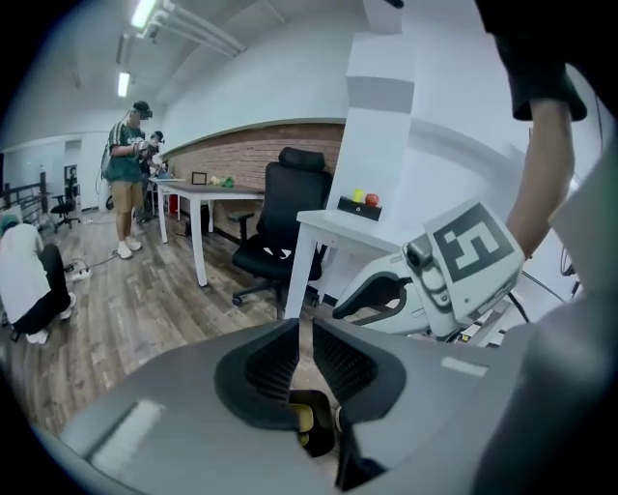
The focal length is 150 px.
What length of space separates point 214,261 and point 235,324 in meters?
0.853

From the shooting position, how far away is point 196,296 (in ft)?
3.051

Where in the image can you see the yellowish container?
[301, 419]

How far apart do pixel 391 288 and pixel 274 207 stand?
1.029 meters

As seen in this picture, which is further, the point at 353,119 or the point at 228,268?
the point at 228,268

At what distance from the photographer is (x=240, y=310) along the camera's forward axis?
94.0 cm

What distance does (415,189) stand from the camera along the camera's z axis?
87.6cm

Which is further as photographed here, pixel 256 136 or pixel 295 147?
pixel 256 136

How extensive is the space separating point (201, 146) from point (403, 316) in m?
3.084

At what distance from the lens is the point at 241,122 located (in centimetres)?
122.4

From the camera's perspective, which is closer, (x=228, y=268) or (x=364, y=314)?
(x=364, y=314)

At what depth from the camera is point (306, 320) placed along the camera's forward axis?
1.002m

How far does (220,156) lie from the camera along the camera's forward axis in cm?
166.0

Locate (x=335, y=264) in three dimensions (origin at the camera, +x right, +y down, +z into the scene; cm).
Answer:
(20.3, 11.7, 106.4)

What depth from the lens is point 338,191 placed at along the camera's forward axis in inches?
37.60

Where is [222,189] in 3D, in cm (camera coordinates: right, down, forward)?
(-66.4, -45.7, 100.3)

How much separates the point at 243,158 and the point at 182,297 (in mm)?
1575

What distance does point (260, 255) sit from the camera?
817 millimetres
